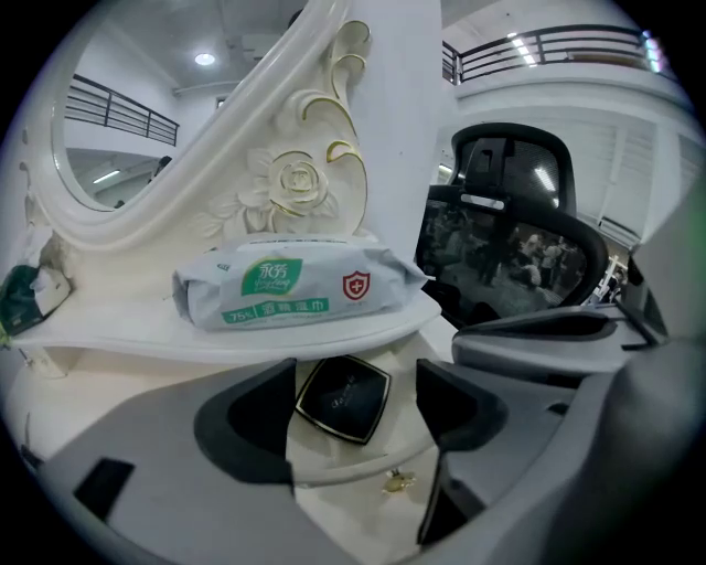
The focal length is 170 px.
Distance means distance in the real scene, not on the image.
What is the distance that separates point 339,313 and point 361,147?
22.7cm

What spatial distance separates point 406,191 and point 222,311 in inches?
11.66

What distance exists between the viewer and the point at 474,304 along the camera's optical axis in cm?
39.1

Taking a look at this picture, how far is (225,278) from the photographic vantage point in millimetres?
80

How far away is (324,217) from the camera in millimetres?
192

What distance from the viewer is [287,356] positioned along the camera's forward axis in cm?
9.7

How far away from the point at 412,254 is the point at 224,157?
327 millimetres

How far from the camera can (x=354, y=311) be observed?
11.8 centimetres

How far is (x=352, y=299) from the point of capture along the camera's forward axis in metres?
0.11

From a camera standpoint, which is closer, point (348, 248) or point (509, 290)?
point (348, 248)

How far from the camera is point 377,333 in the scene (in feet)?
0.40

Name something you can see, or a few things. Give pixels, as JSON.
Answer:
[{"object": "black compact", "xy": [345, 397]}]

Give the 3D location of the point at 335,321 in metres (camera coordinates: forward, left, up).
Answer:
(0.121, 0.014, -0.030)

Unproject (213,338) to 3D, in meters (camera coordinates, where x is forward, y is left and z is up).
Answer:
(0.091, 0.096, -0.039)

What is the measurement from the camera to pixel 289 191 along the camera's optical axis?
146mm

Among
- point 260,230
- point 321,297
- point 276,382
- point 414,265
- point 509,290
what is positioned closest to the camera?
point 276,382

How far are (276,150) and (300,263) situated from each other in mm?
141

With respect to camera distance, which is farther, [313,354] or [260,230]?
[260,230]
